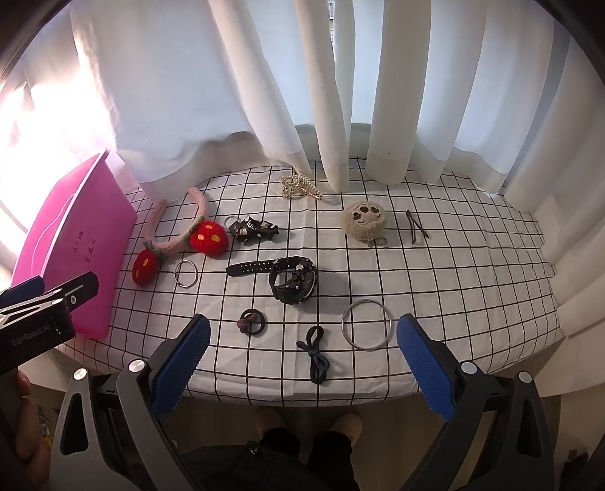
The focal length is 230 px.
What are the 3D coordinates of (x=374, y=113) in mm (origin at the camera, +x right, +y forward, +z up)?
(113, 314, 233)

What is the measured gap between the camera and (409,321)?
0.323 feet

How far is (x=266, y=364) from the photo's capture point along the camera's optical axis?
0.28 m

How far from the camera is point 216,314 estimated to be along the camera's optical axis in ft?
1.05

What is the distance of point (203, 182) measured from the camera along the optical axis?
0.46 meters

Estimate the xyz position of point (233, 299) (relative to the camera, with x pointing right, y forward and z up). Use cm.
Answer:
(-10.6, 33.1, -6.4)

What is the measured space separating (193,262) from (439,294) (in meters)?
0.41

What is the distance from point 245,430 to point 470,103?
4.369 ft

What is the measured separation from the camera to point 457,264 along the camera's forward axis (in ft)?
1.10

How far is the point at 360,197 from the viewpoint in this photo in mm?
413

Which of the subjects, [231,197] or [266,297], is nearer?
[266,297]

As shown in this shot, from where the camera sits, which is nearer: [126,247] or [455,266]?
[455,266]

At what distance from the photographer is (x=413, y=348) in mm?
89

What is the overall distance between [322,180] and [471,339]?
0.39 metres

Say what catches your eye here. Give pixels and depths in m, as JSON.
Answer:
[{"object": "checked cloth", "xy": [434, 272], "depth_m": 0.332}]

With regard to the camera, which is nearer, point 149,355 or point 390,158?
point 149,355

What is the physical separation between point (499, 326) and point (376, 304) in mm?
230

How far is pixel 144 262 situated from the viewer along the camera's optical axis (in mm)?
334
